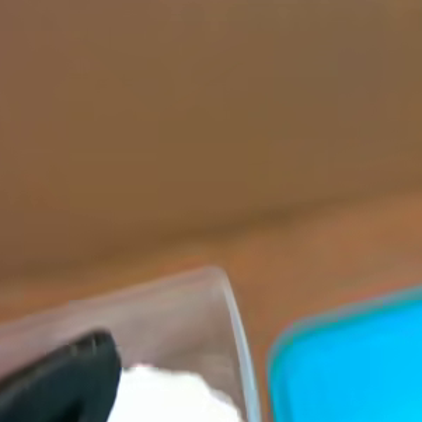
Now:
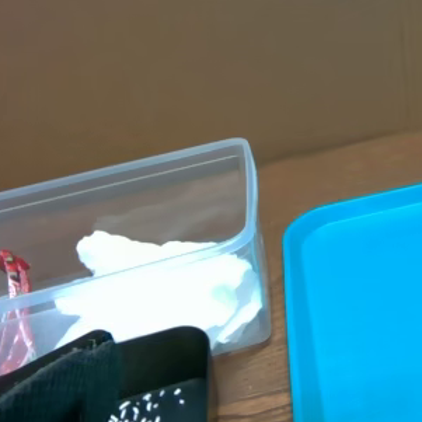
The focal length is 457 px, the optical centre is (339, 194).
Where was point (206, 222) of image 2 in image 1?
[184, 346]
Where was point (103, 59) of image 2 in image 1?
[43, 144]
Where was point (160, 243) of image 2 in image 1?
[130, 366]
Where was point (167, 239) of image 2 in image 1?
[137, 359]
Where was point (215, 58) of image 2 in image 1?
[176, 138]
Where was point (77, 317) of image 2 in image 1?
out of view
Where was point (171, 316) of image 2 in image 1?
out of view
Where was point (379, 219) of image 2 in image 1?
[363, 339]
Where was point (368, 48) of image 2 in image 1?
[343, 124]
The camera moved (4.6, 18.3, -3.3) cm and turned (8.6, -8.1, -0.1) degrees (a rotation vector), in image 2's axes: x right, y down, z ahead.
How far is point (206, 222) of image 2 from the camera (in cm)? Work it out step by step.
Same point in image 1: (184, 346)
Lens distortion: small
With the camera's turn undone = (184, 346) rotated by (-8.6, 8.1, 0.1) degrees = (246, 419)
Shift in y = 419 - 222 = 197 px
Pixels from centre = 419 - 194 = 225 px
Depth = (focal length × move down - pixels from centre × move ahead) / shift = (457 × 18.3 - 225 × (-3.3)) / 197 = (8363.1 - (-742.5)) / 197 = 9105.6 / 197 = 46.2 cm
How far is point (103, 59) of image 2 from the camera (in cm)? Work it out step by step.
Same point in image 1: (43, 144)
Lens distortion: small
With the camera's turn undone = (43, 144) rotated by (-8.6, 8.1, 0.1) degrees = (129, 214)
Shift in y = 214 - 59 = 155 px
Pixels from centre = 214 - 194 = 20 px
Depth = (focal length × move down - pixels from centre × move ahead) / shift = (457 × 18.3 - 20 × (-3.3)) / 155 = (8363.1 - (-66)) / 155 = 8429.1 / 155 = 54.4 cm
